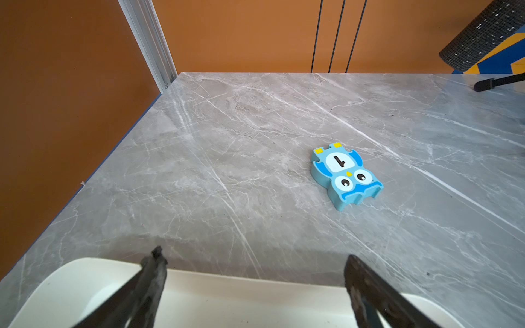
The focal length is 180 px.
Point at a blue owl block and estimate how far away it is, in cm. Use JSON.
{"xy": [338, 171], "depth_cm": 19.7}
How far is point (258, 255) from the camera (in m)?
0.167
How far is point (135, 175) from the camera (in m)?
0.237
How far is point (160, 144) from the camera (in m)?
0.272
